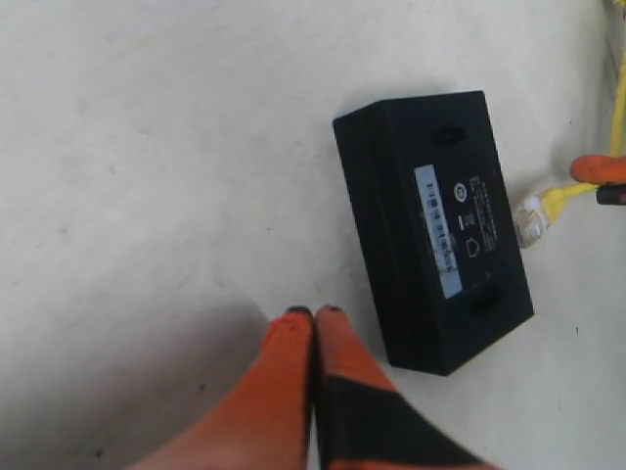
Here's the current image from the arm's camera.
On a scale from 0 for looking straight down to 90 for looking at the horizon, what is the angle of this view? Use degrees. 38°
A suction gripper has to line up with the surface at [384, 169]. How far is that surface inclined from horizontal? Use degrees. 69°
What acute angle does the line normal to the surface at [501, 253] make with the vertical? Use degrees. 1°
